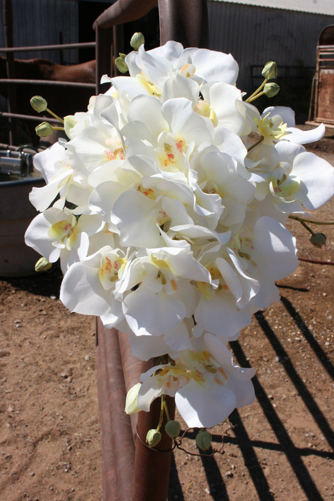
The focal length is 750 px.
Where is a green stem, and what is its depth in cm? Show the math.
Location: (161, 413)
Opposite edges: (158, 430), (163, 395)
Size in the image = sqrt((163 - 158)^2 + (430 - 395)^2) = 35 px
Actual size: about 3.1 cm
Depth = focal length * actual size / size in the image = 750 * 3.1 / 35 = 66.4 cm
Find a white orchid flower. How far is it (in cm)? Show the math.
Location: (200, 385)
Opposite edges: (136, 388), (250, 382)
Size in the image = sqrt((250 - 136)^2 + (388 - 382)^2) = 114 px
Actual size: about 9.2 cm
Depth = focal length * actual size / size in the image = 750 * 9.2 / 114 = 60.5 cm
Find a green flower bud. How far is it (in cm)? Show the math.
Location: (133, 400)
Opposite edges: (129, 413), (137, 383)
Size in the image = sqrt((137 - 129)^2 + (413 - 383)^2) = 31 px
Actual size: about 2.8 cm
Depth = focal length * actual size / size in the image = 750 * 2.8 / 31 = 67.7 cm
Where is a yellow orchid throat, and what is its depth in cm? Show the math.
Location: (271, 126)
Opposite edges: (254, 121), (287, 133)
Size in the image = sqrt((287 - 254)^2 + (133 - 121)^2) = 35 px
Actual size: about 2.9 cm
Depth = focal length * actual size / size in the image = 750 * 2.9 / 35 = 62.1 cm
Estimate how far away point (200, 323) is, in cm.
56.6
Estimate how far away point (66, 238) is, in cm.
61.8
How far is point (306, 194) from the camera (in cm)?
60.1
